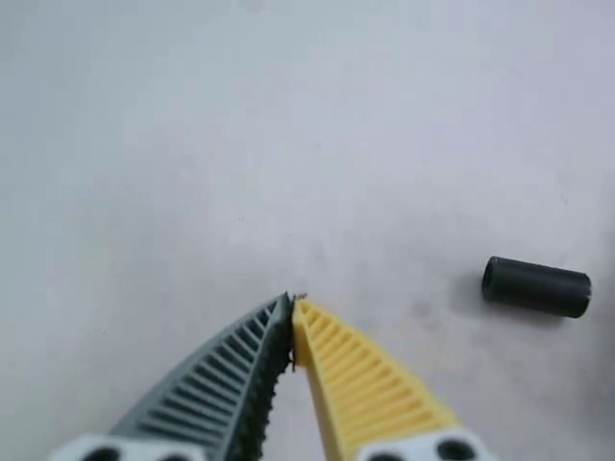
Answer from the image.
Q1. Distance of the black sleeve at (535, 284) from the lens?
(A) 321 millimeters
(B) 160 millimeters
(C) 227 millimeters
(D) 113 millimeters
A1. B

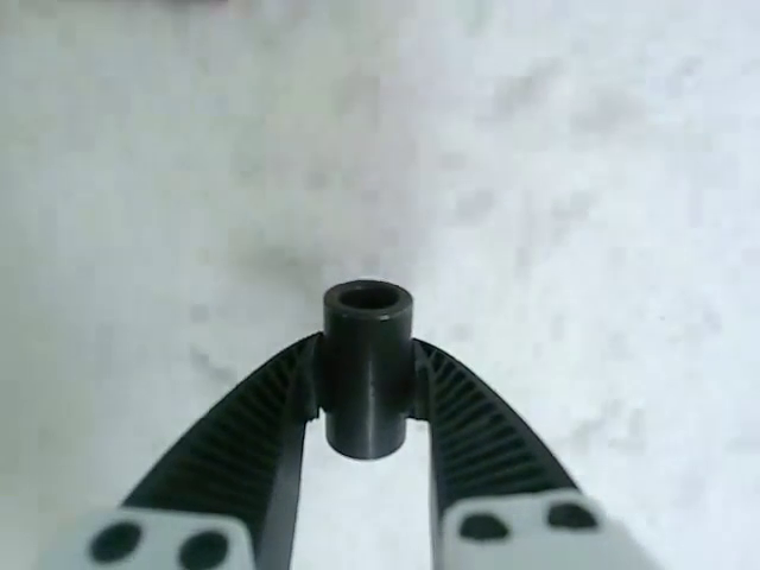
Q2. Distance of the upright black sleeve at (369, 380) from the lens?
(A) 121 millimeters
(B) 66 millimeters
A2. A

